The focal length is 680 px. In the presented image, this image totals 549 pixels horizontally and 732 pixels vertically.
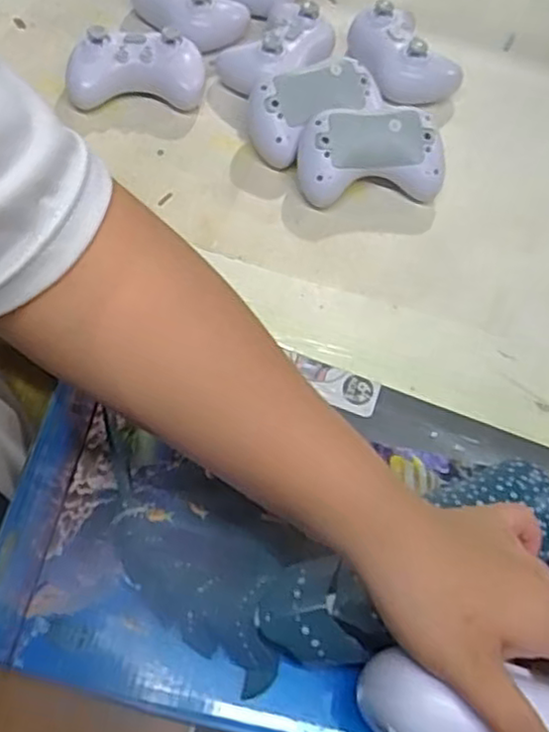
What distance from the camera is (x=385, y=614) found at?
0.282 m

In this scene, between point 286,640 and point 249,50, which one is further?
point 249,50

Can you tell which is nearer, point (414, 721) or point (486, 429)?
point (414, 721)

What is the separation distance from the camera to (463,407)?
459mm

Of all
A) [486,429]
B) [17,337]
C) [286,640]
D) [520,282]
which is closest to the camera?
[17,337]

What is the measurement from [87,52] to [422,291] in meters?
0.332

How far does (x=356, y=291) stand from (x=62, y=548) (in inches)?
10.13

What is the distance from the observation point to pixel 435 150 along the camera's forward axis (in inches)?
20.18

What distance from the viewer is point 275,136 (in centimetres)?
51.9

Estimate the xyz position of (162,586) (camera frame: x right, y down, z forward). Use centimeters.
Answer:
(-5.8, 11.1, 36.4)

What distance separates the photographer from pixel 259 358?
0.891 ft

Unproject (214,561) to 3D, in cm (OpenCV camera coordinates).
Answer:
(-3.2, 10.0, 37.2)

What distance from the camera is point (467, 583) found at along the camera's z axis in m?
0.281

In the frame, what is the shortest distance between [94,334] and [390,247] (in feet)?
1.037

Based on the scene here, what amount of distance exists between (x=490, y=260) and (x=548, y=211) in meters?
0.072

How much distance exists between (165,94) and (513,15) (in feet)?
1.230

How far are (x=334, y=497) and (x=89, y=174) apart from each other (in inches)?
6.13

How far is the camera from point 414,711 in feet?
0.963

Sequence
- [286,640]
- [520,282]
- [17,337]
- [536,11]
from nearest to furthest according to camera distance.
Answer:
[17,337], [286,640], [520,282], [536,11]

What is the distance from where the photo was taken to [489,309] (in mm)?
499

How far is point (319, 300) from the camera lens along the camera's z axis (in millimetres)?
486

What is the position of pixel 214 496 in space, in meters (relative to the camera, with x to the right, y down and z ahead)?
(-0.033, 0.071, 0.390)

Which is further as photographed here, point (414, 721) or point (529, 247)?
point (529, 247)
